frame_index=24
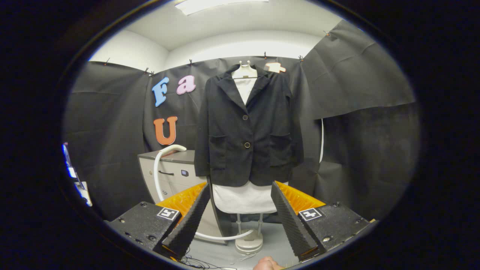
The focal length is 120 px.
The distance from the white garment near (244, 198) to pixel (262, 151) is 246 mm.
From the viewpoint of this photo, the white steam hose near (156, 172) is 467 mm away.
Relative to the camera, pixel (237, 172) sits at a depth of 471 mm.
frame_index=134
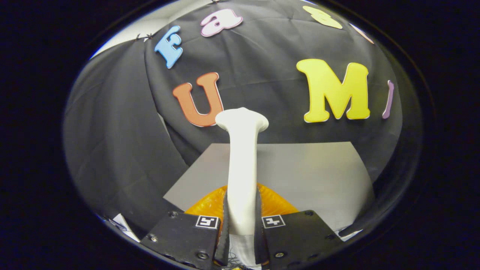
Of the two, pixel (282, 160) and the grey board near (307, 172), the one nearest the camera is the grey board near (307, 172).
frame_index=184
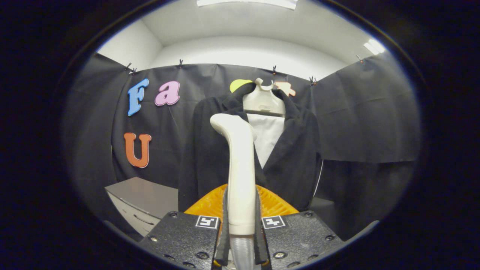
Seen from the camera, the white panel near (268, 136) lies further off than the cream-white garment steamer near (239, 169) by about 193 mm.
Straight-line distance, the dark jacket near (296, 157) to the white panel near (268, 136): 101 mm.
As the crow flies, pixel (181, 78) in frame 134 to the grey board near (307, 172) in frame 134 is 685 mm.
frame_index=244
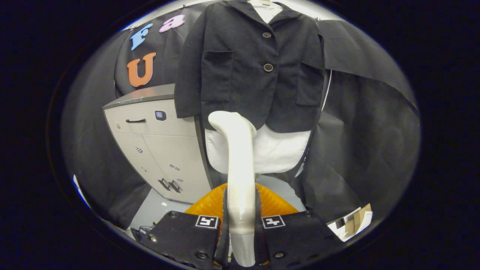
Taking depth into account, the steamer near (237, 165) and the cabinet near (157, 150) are 465 mm apart.
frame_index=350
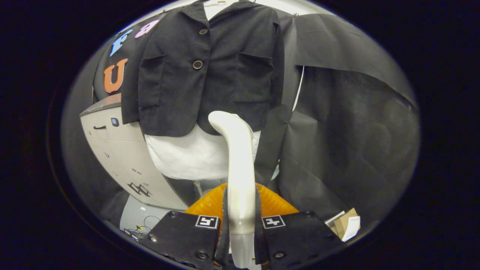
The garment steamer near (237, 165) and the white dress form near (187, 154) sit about 231 mm from each other.
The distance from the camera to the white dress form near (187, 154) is 304 mm.
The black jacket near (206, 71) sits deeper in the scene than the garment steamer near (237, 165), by 98 mm.
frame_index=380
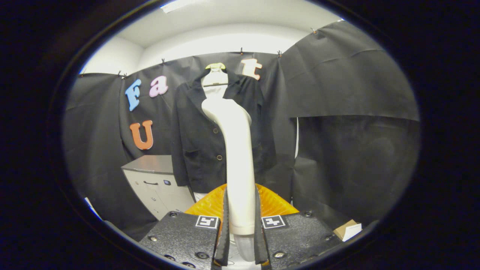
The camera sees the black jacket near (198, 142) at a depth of 486 mm.
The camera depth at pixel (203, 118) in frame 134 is 590 mm.
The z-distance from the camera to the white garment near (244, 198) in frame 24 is 453 mm.
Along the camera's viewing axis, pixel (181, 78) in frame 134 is 484 mm out.
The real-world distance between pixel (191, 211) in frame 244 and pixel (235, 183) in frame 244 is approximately 54 mm.
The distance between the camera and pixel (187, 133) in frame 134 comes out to 650 mm.
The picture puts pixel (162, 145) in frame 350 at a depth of 279 mm.
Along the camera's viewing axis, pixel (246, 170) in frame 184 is 121 mm out.
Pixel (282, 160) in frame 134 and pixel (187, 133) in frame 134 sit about 561 mm from each other.
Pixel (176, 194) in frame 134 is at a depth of 239 mm.
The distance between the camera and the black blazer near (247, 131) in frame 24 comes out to 487 mm.
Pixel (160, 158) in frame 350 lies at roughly 290 mm from the camera.
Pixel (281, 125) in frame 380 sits 1032 mm from the camera.
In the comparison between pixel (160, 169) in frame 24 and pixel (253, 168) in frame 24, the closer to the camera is pixel (253, 168) in frame 24.
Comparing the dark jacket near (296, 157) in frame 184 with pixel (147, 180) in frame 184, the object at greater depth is pixel (147, 180) in frame 184.
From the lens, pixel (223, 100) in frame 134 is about 518 mm away.
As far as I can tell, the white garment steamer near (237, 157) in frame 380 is 130 mm from the camera.
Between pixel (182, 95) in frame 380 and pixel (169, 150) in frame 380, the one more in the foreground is pixel (182, 95) in frame 380.
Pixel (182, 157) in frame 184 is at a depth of 283 mm.
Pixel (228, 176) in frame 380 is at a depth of 121 mm.
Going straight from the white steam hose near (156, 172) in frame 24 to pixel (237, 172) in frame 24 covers 414 mm.
